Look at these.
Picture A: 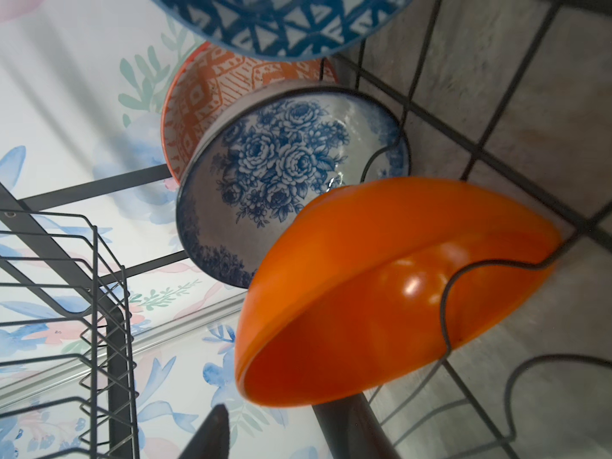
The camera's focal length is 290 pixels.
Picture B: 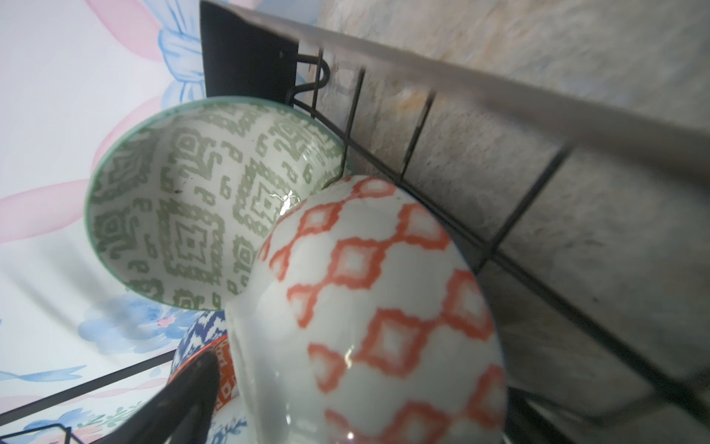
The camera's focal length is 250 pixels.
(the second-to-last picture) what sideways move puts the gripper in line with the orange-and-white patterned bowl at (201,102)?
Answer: left by 5.2 cm
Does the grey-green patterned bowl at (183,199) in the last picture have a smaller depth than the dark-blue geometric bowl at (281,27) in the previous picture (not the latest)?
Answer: no
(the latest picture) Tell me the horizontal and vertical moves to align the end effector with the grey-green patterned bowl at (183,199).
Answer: left by 7.7 cm, up by 3.9 cm
